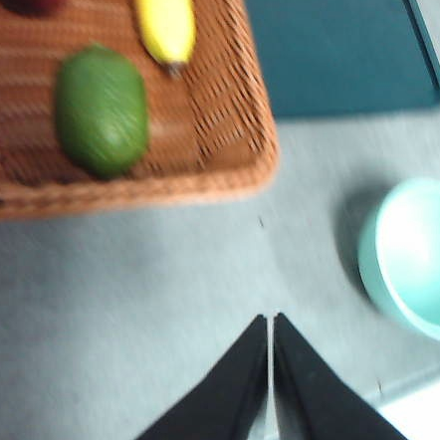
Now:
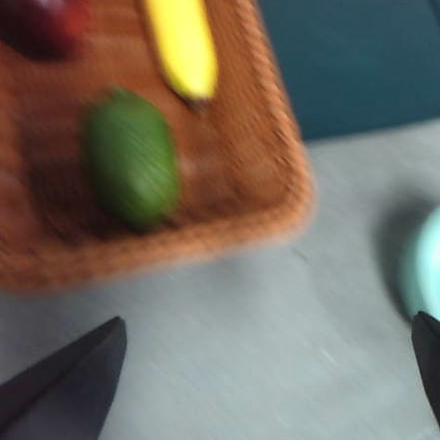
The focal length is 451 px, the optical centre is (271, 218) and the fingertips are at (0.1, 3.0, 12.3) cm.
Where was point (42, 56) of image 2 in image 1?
[23, 11]
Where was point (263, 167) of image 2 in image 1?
[231, 130]
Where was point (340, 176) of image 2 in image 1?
[307, 156]
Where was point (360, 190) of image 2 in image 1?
[325, 170]
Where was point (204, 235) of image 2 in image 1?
[169, 186]
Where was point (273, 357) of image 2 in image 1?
[227, 313]
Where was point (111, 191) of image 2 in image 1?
[80, 136]
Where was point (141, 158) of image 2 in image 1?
[114, 107]
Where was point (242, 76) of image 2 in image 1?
[218, 44]
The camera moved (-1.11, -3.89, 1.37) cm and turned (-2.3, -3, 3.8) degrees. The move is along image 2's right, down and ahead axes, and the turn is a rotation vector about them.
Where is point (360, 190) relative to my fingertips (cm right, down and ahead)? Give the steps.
Same point in image 1: (325, 170)
Lens distortion: small
Corrected for the turn = (325, 170) rotated by (2.3, 3, -3.8) degrees = (346, 147)
Shift in y = 147 - 190 = -43 px
Pixels from centre = 147 - 218 = -71 px
Depth = (focal length · move down - pixels from centre · move ahead) / shift = (451 · (-3.89) - (-71) · 1.37) / (-43) = (-1754.39 - (-97.27)) / (-43) = -1657.12 / (-43) = 38.5 cm
Right of the camera = (x - centre x) · depth / focal length = (360 - 271) · 38.5 / 451 = 7.6 cm
Down from the camera = (y - centre y) · depth / focal length = (190 - 218) · 38.5 / 451 = -2.4 cm
Offset = (right, down, depth) - fingertips = (7.6, -2.4, 38.5) - (0.1, 3.0, 12.3) = (7.5, -5.4, 26.2) cm
Between the fingers? no
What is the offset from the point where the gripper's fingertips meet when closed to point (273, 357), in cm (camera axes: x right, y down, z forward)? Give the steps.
Same point in image 1: (227, 313)
Lens distortion: small
Corrected for the turn = (227, 313) rotated by (2.3, 3, -3.8) degrees = (257, 296)
Shift in y = 296 - 357 = -61 px
Pixels from centre = 296 - 218 = 78 px
Depth = (focal length · move down - pixels from centre · move ahead) / shift = (451 · (-3.89) - 78 · 1.37) / (-61) = (-1754.39 - 106.86) / (-61) = -1861.25 / (-61) = 30.5 cm
Right of the camera = (x - centre x) · depth / focal length = (273 - 271) · 30.5 / 451 = 0.1 cm
Down from the camera = (y - centre y) · depth / focal length = (357 - 218) · 30.5 / 451 = 9.4 cm
Offset = (right, down, depth) - fingertips = (0.1, 9.4, 30.5) - (0.1, 3.0, 12.3) = (0.0, 6.4, 18.2) cm
Between the fingers? no
